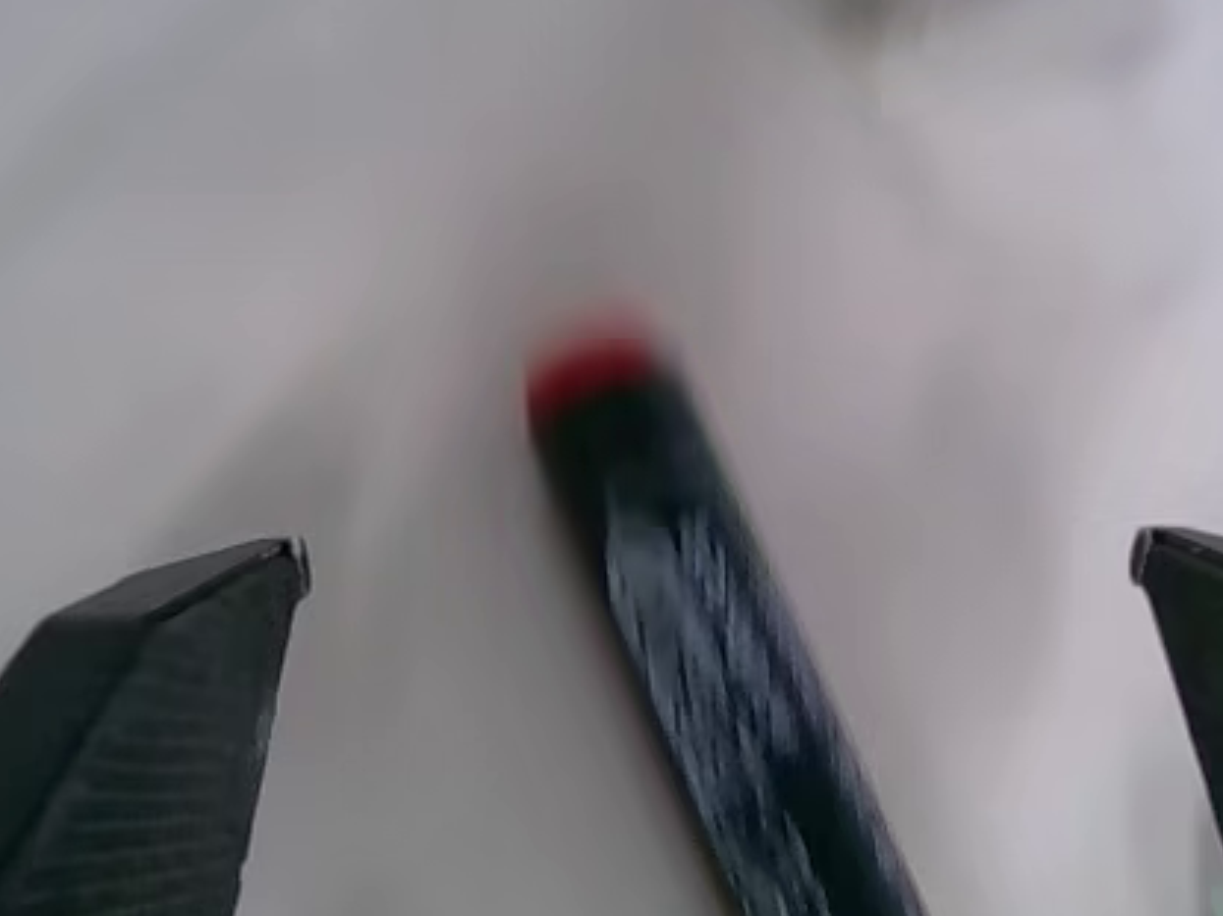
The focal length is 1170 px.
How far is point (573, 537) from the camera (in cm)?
14.8
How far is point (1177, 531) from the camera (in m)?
0.099
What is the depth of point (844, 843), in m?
0.135
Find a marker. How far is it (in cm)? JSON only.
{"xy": [723, 776], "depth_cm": 13.6}
